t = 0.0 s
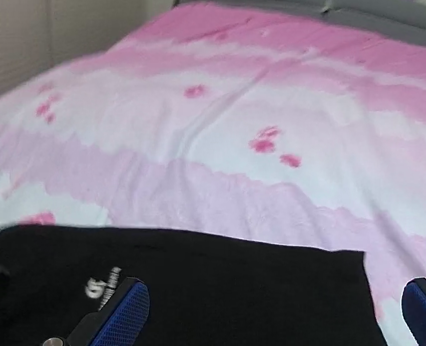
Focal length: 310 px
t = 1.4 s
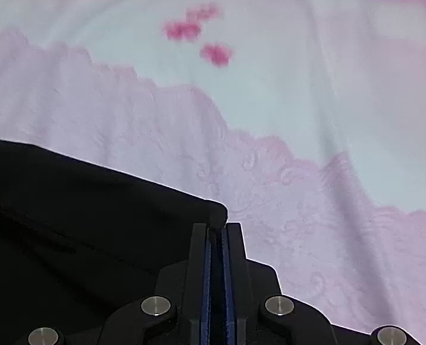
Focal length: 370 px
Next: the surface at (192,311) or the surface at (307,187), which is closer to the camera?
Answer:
surface at (192,311)
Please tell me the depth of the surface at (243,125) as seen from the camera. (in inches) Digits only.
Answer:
11.3
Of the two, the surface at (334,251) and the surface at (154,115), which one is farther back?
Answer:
surface at (154,115)
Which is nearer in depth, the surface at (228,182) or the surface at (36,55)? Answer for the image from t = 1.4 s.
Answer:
surface at (228,182)
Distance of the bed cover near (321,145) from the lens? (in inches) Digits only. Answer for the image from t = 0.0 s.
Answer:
19.0
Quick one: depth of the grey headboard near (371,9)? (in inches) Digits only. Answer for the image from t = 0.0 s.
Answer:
52.8
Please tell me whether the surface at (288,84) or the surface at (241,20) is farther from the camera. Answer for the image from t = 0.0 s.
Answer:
surface at (241,20)
